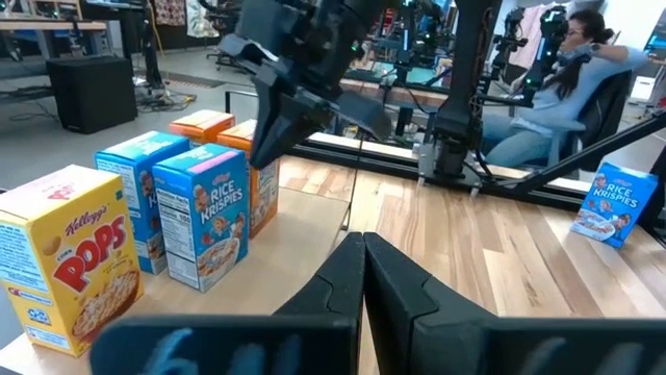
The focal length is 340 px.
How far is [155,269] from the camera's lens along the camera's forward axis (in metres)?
0.33

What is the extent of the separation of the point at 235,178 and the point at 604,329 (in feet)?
1.02

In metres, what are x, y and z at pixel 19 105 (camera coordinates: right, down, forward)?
(-3.140, -0.842, 3.317)

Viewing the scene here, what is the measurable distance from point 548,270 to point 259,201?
1.377ft

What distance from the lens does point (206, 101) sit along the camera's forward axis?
13.526ft

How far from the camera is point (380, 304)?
0.08 m

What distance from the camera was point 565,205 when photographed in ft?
2.17

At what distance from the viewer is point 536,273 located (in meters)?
0.47

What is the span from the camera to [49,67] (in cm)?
276.2

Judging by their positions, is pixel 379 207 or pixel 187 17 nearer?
pixel 379 207

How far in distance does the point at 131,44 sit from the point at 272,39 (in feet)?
15.30

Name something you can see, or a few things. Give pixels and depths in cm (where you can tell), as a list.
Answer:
- shelf [311, 225]: 44.2 cm
- person [578, 72]

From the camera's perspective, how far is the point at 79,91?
279.2 cm

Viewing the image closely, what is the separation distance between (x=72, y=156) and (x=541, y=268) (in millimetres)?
3118

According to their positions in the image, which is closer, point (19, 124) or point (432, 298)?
point (432, 298)

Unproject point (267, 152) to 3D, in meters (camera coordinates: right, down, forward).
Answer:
(-0.061, -0.035, 0.308)

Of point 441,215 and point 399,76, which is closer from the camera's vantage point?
point 441,215

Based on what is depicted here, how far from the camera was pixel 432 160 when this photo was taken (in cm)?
74.4
